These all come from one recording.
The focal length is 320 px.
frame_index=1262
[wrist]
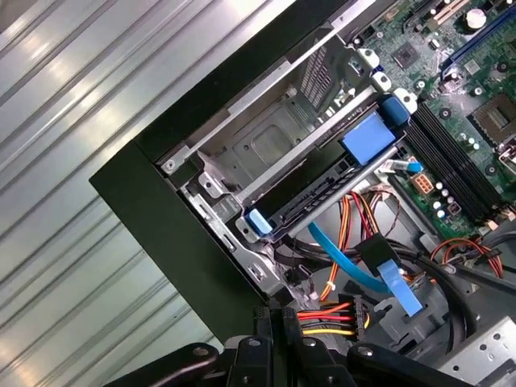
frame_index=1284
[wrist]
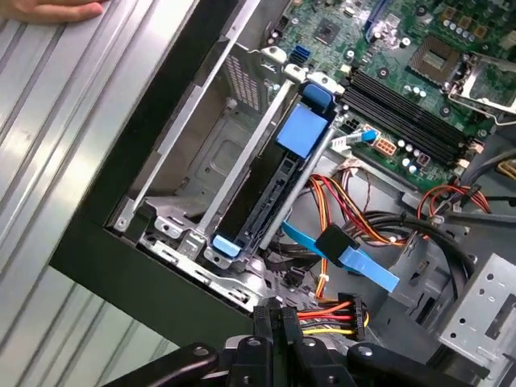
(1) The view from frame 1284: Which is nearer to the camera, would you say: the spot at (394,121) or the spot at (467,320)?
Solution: The spot at (467,320) is the nearer one.
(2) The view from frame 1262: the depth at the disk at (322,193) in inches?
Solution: The depth is 7.9 in.
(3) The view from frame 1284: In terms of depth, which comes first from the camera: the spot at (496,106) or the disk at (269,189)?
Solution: The disk at (269,189) is nearer.
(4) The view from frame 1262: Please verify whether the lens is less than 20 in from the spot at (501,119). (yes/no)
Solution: yes
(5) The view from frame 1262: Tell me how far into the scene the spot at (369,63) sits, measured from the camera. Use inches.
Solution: About 7.4 in.
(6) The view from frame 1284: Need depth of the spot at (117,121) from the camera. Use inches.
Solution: 13.9 in, roughly.
